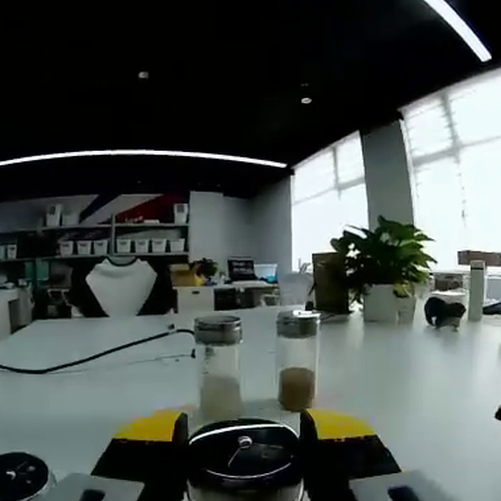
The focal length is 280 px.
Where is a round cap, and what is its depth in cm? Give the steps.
Location: (216, 329)
Edge pixels: (194, 330), (241, 330)
Apparent span = 241 - 194 = 47 px
Real span ≈ 5.0 cm
Distance = focal length * real span / apparent span = 280 * 5.0 / 47 = 29.8 cm
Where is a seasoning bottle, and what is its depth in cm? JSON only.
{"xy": [298, 327], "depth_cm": 31.4}
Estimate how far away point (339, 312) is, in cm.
106.9
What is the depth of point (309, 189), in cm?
385.5
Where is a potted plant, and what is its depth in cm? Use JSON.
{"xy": [386, 261], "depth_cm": 82.8}
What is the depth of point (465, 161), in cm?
162.7
